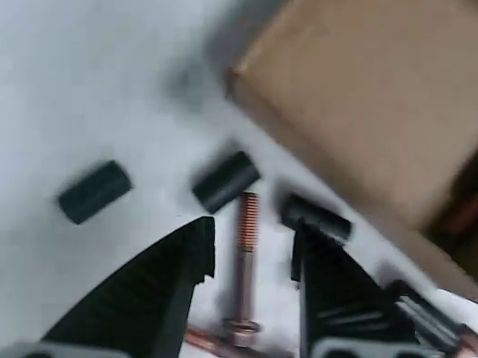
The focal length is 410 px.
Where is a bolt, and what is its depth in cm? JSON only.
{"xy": [241, 328], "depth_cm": 20.4}
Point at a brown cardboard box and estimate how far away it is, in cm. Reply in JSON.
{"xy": [385, 71], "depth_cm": 22.8}
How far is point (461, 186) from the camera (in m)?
0.226
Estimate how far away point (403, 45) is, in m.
0.229
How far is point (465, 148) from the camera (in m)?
0.228
